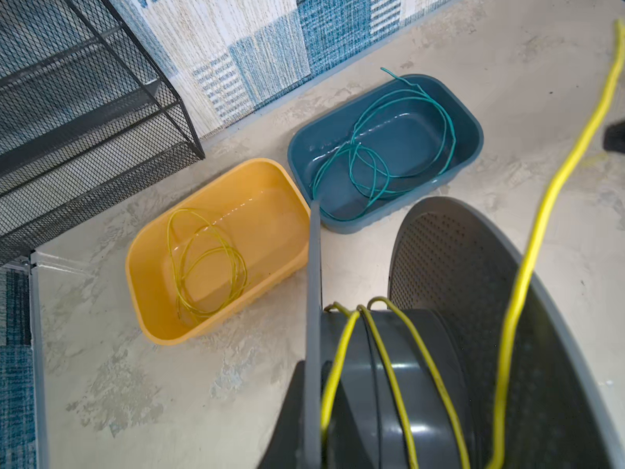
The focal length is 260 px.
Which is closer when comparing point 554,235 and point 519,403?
point 519,403

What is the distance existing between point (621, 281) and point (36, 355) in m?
0.82

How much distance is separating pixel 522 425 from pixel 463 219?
0.218 feet

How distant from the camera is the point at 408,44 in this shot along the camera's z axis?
488 millimetres

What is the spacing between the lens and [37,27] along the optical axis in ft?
1.01

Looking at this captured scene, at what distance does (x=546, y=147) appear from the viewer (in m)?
0.38

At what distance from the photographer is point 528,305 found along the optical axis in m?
0.08

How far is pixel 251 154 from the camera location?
1.520ft

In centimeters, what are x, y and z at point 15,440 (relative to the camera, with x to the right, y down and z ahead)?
(-42.6, 27.8, 39.5)

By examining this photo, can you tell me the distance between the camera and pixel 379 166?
1.335ft

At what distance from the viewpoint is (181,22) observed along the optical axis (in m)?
0.37

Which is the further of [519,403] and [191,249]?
[191,249]

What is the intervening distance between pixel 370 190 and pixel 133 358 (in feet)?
1.34

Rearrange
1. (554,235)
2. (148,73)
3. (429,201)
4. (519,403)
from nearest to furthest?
(519,403) < (429,201) < (554,235) < (148,73)

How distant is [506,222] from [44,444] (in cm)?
68.6

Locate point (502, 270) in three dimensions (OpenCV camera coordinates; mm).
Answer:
(64, 11, 87)

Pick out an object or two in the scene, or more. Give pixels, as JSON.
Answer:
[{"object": "bright yellow cable", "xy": [536, 244]}]

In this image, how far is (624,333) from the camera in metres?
0.29
